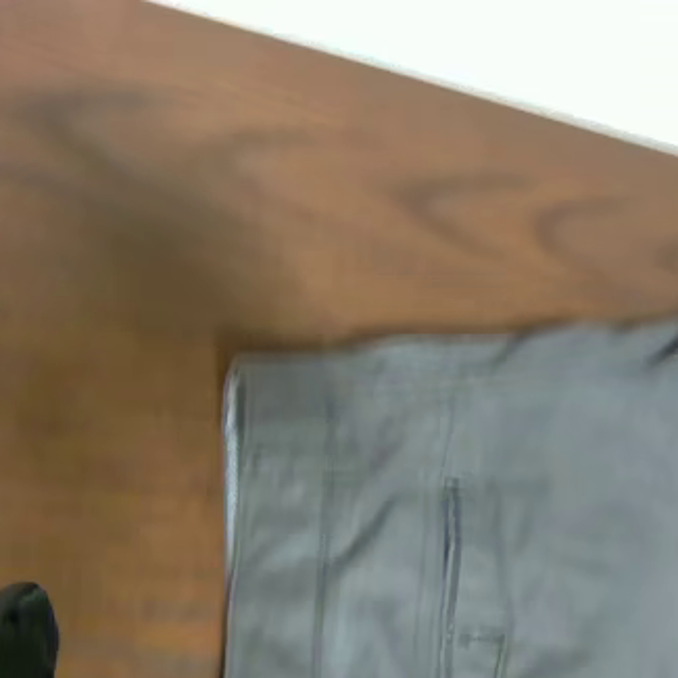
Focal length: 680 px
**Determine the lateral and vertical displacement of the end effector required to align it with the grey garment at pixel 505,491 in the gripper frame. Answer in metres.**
right: 0.067 / down: 0.139

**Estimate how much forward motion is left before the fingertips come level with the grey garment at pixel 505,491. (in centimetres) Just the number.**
22.4

